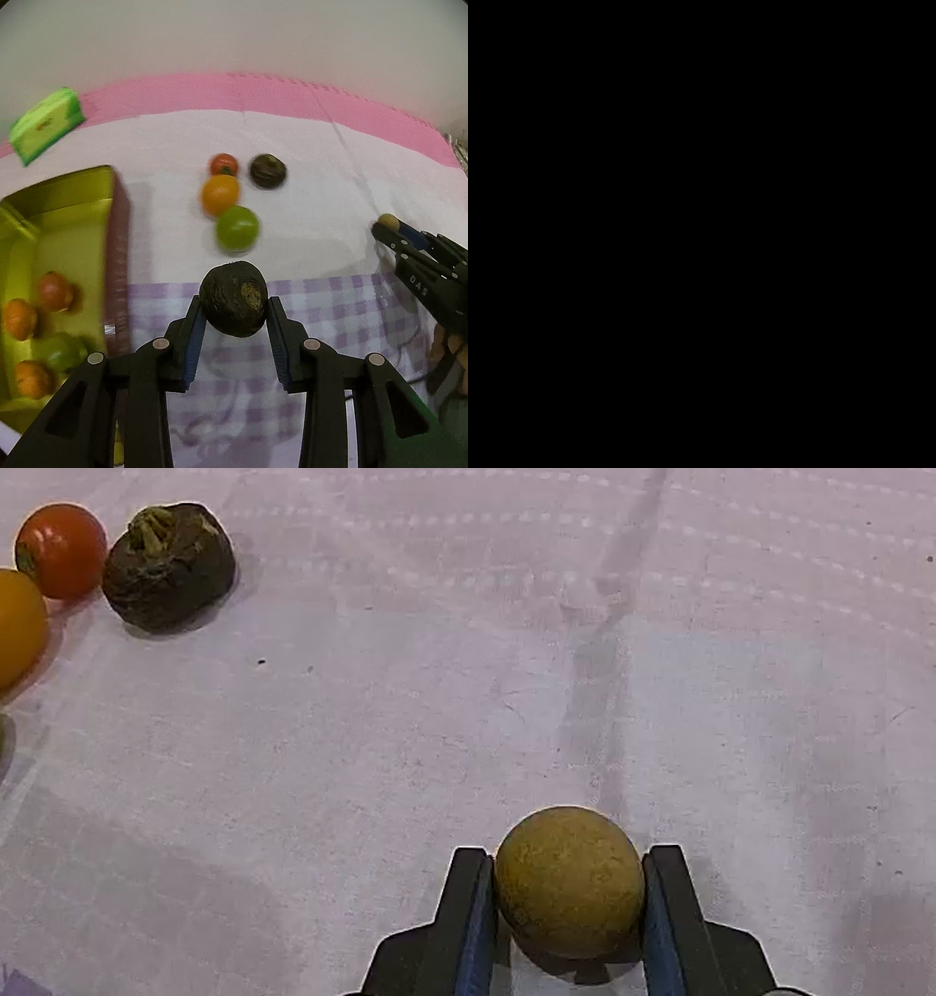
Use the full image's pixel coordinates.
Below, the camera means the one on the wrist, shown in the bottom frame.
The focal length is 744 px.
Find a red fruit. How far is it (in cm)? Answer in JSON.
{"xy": [61, 548], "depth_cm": 17.5}
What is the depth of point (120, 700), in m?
0.163
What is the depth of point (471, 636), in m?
0.166
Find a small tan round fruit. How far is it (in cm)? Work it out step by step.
Location: (569, 881)
Edges: (569, 807), (569, 962)
Size in pixels = 962 − 807 = 155 px
Physical size ≈ 2.4 cm
Distance = focal length × physical size / size in pixels = 744 × 2.4 / 155 = 11.5 cm
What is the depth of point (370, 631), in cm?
17.0
